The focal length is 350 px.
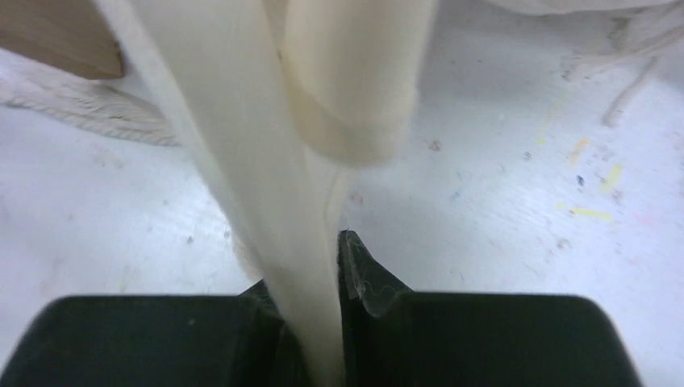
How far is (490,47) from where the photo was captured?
160 millimetres

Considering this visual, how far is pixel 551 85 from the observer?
0.16 metres

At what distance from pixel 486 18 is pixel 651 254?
5.45 inches

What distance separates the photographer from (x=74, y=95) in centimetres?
15.8

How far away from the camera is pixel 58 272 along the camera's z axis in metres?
0.16

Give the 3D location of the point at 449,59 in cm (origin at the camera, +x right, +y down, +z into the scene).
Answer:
(5.1, -6.2, 16.1)

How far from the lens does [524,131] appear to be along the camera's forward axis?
0.16 m

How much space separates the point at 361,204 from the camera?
16.4 cm

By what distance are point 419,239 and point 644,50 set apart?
13.7 centimetres

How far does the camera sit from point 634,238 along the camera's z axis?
0.17m

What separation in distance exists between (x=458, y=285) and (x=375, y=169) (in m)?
0.07

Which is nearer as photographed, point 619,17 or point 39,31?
point 39,31

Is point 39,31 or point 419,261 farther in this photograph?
point 419,261

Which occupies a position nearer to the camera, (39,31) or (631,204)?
(39,31)

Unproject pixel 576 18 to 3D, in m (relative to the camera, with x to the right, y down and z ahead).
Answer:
(0.110, -0.081, 0.160)

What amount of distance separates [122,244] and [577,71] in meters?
0.23

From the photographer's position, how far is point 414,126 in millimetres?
162

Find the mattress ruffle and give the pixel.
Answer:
[266, 161]
